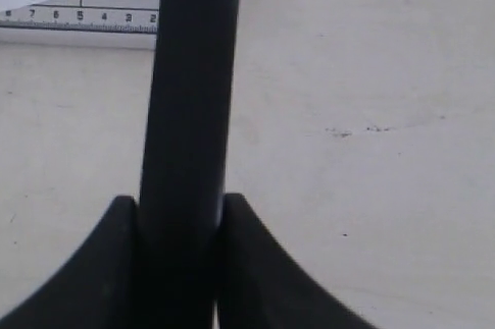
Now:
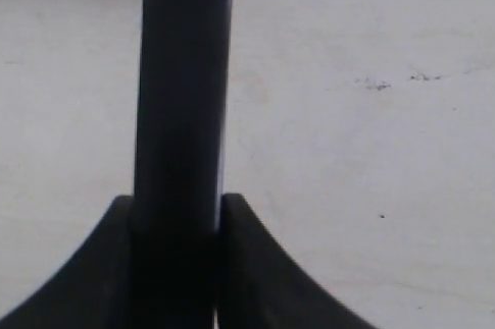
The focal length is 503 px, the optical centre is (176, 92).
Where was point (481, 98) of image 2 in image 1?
[420, 146]
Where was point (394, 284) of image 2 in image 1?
[354, 289]
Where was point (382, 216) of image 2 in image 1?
[345, 235]
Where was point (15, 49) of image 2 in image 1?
[65, 96]
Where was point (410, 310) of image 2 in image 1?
[366, 310]
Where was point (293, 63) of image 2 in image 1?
[278, 114]
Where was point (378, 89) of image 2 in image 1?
[342, 136]
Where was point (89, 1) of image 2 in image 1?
[123, 61]
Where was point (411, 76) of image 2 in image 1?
[367, 128]
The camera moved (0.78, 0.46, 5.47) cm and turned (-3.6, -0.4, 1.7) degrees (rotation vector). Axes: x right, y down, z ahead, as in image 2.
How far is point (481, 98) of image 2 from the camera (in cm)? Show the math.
Same point in image 1: (420, 146)
Lens distortion: small
With the camera's turn undone = (420, 146) rotated by (3.6, 0.4, -1.7) degrees = (424, 107)
Shift in x = 424 − 481 = -57 px
Pixels from centre = 424 − 176 = 248 px
Depth = (focal length × move right − pixels from centre × move ahead) ÷ shift = (503 × 0.78 − 248 × 5.47) ÷ (-57) = (392.34 − 1356.56) ÷ (-57) = -964.22 ÷ (-57) = 16.9 cm
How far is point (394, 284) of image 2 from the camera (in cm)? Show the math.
Same point in image 1: (354, 289)
Lens distortion: small
With the camera's turn undone = (354, 289) rotated by (3.6, 0.4, -1.7) degrees = (359, 249)
Shift in x = 359 − 394 = -35 px
Pixels from centre = 359 − 176 = 183 px
Depth = (focal length × move right − pixels from centre × move ahead) ÷ shift = (503 × 0.78 − 183 × 5.47) ÷ (-35) = (392.34 − 1001.01) ÷ (-35) = -608.67 ÷ (-35) = 17.4 cm
